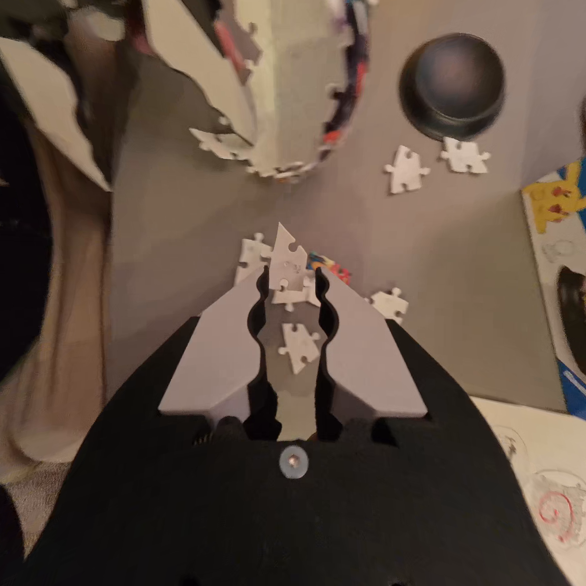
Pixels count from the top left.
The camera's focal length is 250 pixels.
### distance camera the surface at [545, 274]
Approximately 19.8 cm

### Estimate the true distance between the surface at [313, 4] and the surface at [560, 454].
Approximately 34.7 cm

### What's the depth of the surface at [560, 454] in this frame?
Approximately 19.7 cm

### How far off is the surface at [430, 99] from whoever took this picture?
Approximately 19.5 cm

### Report the depth value at the surface at [276, 328].
Approximately 19.9 cm

### From where this photo was taken, how far away is the surface at [536, 155]?
Approximately 20.8 cm

### For this image, determine the depth of the surface at [405, 173].
Approximately 20.3 cm

### What's the z-distance of the surface at [313, 4] from the camera?
Approximately 11.8 cm

